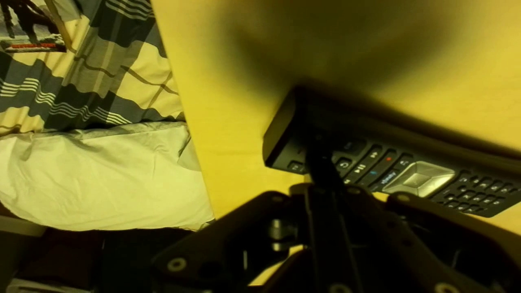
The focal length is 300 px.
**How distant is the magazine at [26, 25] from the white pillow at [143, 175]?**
39.1cm

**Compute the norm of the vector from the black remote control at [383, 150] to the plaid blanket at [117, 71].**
59.5cm

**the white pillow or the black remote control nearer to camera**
The black remote control

